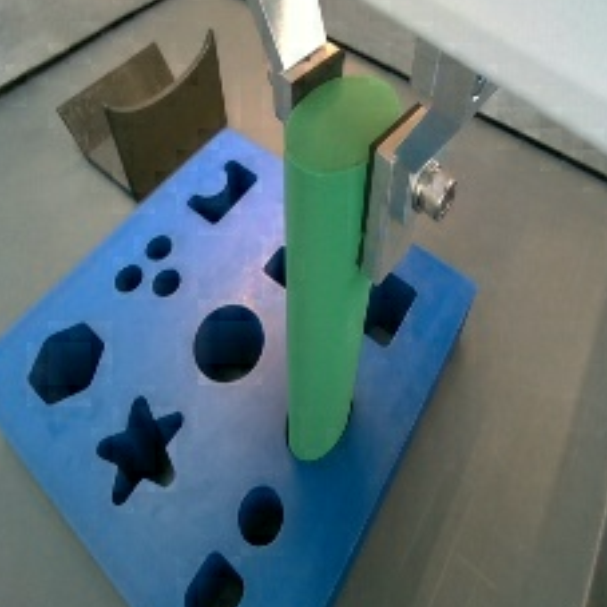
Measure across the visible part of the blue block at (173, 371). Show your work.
Real size ≈ 23.1 cm
Opposite edges: (51, 294), (379, 501)
Size in pixels = sqrt((379 - 51)^2 + (501 - 294)^2) = 388 px
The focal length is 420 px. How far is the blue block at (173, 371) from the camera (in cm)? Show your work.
Depth = focal length * real size / size in pixels = 420 * 23.1 / 388 = 25.0 cm
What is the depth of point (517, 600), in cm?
23.6
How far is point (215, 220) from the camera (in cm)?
33.3
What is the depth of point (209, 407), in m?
0.24
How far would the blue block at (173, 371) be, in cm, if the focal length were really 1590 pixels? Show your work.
Depth = focal length * real size / size in pixels = 1590 * 23.1 / 388 = 94.7 cm
